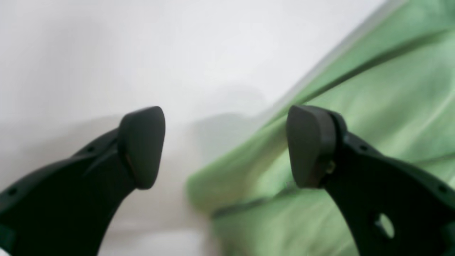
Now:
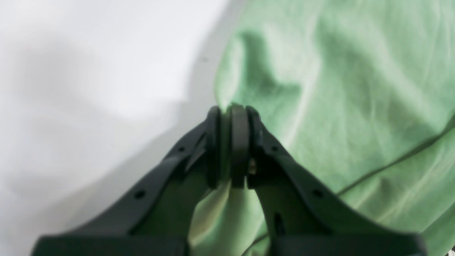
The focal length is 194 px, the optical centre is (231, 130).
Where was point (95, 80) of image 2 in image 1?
out of view
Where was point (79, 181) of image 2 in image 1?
[239, 30]
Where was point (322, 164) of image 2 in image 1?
out of view
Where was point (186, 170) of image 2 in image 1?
on the gripper
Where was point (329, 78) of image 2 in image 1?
out of view
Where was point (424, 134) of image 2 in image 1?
out of view
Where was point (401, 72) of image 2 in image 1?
out of view
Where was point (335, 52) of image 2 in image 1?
out of view
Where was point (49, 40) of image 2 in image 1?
out of view
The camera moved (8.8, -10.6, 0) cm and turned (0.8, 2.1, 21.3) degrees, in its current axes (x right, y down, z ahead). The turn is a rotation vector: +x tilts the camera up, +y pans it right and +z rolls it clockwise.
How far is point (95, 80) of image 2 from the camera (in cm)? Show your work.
Same point in image 1: out of view, so can't triangulate
Depth ≈ 12.7 cm
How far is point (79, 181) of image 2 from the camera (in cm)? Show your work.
Same point in image 1: (239, 30)
Lens distortion: small
Without the rotation = (239, 30) rotated by (-0.8, -2.1, -21.3) degrees = (196, 38)
Parallax in y = 38 − 181 = -143 px
Pixels from centre = 38 − 130 = -92 px
Depth = (focal length × move down − pixels from centre × move ahead) / parallax = (194 × (-10.6) − (-92) × 0) / (-143) = (-2056.4 − 0) / (-143) = -2056.4 / (-143) = 14.4 cm
